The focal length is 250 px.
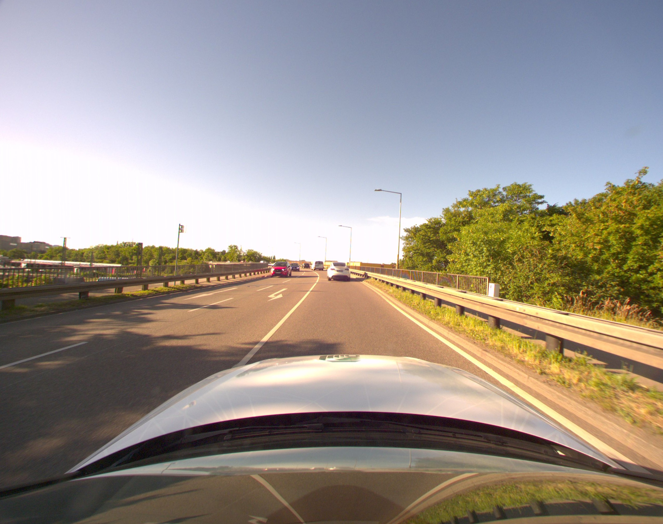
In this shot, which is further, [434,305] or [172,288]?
[172,288]

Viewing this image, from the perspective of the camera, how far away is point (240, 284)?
17616 mm

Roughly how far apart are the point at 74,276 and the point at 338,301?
39.1 ft

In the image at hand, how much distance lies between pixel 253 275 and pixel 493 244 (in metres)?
21.7

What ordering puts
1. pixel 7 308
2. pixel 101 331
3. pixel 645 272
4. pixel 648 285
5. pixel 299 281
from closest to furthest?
pixel 101 331 → pixel 7 308 → pixel 648 285 → pixel 645 272 → pixel 299 281

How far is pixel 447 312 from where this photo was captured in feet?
21.2

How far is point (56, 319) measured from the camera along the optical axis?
6565 mm

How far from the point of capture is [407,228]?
978 inches

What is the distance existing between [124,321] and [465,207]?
25.5 m

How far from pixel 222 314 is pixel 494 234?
10798mm

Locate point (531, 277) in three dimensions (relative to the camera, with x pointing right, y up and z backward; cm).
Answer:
(680, -58, -861)

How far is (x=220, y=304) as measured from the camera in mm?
9141

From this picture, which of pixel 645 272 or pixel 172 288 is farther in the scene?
pixel 172 288

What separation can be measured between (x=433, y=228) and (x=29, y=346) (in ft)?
71.4

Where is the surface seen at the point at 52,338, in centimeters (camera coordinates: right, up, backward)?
(-567, -155, -496)

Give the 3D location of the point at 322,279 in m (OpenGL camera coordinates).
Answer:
(-1.25, -1.71, -23.31)

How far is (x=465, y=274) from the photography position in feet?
41.7

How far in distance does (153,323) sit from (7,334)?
8.38 ft

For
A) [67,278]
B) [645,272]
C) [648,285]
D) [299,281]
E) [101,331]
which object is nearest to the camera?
[101,331]

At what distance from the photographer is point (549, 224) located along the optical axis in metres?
17.0

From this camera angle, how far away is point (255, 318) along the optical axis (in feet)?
22.3

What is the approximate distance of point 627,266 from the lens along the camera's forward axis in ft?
29.9

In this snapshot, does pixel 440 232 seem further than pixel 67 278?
Yes
